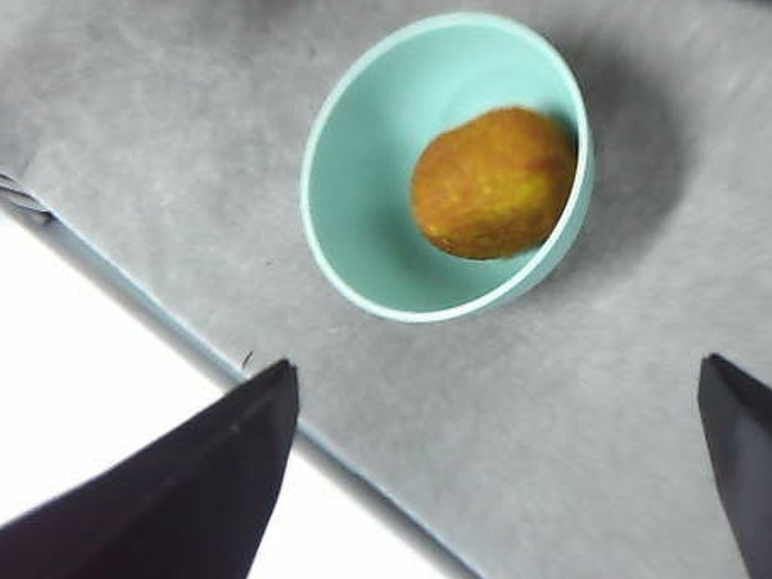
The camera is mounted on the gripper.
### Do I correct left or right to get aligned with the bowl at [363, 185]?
left

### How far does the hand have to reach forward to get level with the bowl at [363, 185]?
8.1 inches

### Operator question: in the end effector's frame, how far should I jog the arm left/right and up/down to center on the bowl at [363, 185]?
left by 2.3 inches, down by 1.7 inches

